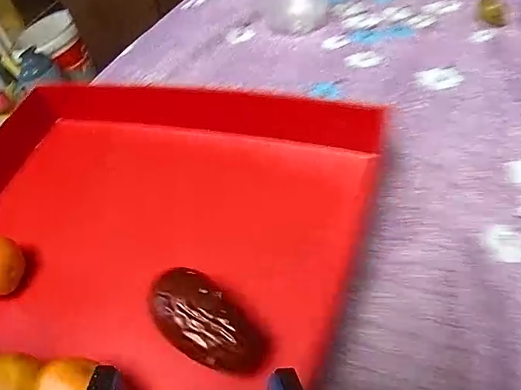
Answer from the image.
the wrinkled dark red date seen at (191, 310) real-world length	0.055 m.
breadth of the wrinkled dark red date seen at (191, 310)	0.028 m.
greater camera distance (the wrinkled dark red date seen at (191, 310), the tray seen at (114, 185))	The tray.
